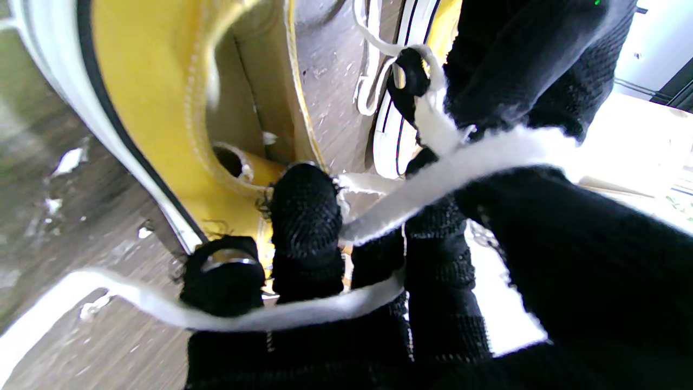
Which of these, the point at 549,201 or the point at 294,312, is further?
the point at 294,312

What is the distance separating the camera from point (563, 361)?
0.05m

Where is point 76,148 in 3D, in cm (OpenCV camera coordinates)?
(-9.4, -1.8, 10.3)

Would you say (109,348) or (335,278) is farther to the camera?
(109,348)

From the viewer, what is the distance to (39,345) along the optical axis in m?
0.12

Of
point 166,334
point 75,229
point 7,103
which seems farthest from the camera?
point 166,334

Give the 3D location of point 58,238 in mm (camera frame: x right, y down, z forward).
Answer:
(-107, 14, 109)

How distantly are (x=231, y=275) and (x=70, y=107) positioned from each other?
0.258 feet

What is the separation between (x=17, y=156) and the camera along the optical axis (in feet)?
0.29

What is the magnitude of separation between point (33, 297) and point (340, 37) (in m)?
0.22

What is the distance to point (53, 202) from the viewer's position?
10.3 centimetres

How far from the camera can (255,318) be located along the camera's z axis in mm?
81

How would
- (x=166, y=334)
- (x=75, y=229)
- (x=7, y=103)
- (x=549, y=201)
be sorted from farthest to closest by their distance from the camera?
(x=166, y=334) → (x=75, y=229) → (x=7, y=103) → (x=549, y=201)

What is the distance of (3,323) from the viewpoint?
103 millimetres

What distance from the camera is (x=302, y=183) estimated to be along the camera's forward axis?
0.08m

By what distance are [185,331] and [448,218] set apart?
0.21m

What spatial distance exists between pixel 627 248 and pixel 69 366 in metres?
0.21

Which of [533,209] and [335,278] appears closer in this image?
[533,209]

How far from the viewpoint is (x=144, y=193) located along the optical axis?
0.14 m

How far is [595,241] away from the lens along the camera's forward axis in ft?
0.16

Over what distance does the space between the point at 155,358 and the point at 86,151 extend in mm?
152

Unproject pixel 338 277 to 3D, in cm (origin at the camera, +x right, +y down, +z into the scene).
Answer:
(-0.2, 2.3, 9.0)

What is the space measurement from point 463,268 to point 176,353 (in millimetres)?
213
